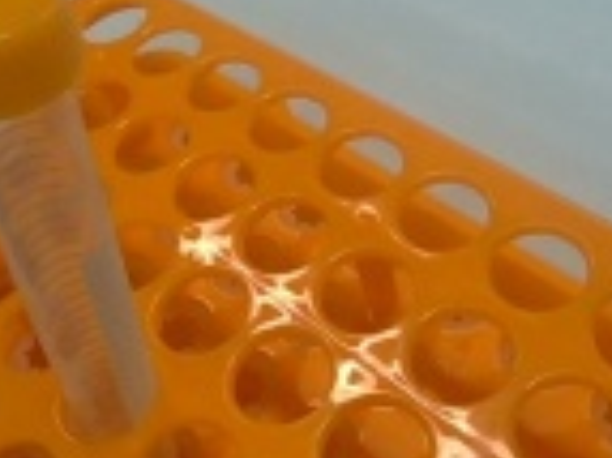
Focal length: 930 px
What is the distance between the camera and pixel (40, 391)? Pixel (40, 391) sits about 17.4 centimeters away.
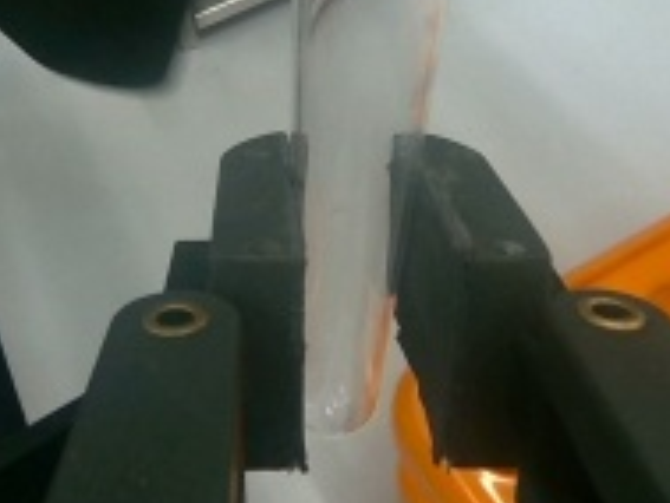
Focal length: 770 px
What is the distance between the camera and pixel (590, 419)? Pixel (590, 419) sits about 6.6 centimeters away.
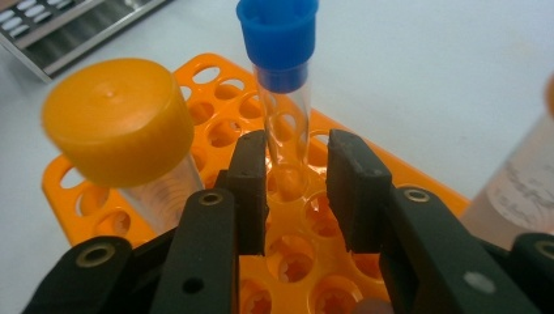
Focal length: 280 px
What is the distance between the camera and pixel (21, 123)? Pixel (21, 123) sits about 25.4 centimeters away.
